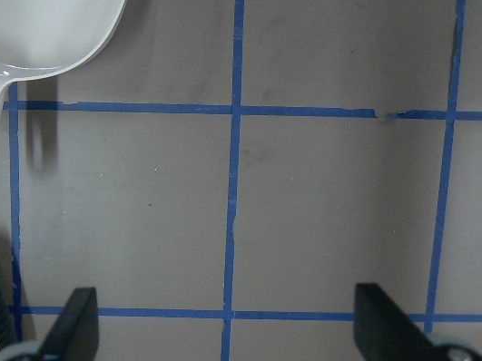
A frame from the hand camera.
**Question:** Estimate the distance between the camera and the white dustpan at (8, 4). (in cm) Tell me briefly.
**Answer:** Close to 44.5 centimeters.

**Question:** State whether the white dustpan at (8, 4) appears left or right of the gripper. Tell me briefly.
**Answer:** left

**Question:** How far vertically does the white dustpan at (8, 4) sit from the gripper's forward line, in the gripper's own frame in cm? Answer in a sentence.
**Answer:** The white dustpan at (8, 4) is 17.8 centimeters up.

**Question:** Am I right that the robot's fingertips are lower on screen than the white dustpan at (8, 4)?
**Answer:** Yes.

